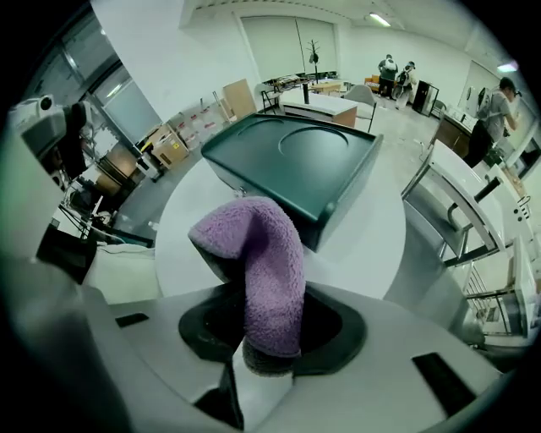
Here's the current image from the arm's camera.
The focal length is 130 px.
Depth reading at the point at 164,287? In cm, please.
Approx. 16.5 centimeters

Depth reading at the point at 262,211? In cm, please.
Approx. 8.2 centimeters

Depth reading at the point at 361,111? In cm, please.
Approx. 123.8 centimeters

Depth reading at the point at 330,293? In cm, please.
Approx. 6.8 centimeters

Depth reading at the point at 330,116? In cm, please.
Approx. 74.5 centimeters

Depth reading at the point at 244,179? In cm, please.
Approx. 13.4 centimeters

